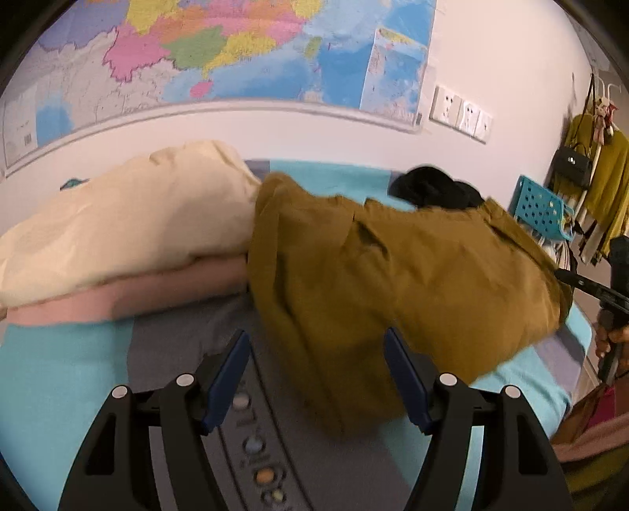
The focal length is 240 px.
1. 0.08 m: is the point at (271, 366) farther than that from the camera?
Yes
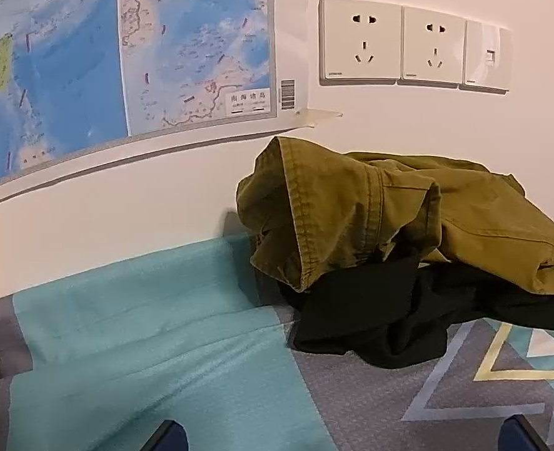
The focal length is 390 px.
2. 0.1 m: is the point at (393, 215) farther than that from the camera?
Yes
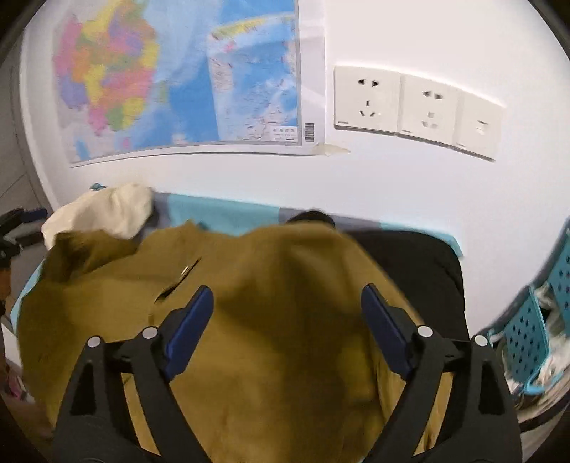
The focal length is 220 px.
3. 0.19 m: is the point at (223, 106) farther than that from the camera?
Yes
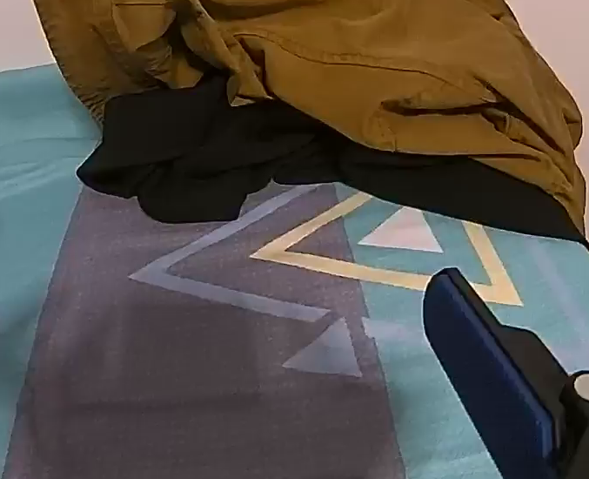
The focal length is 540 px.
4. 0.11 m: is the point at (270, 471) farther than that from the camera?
Yes
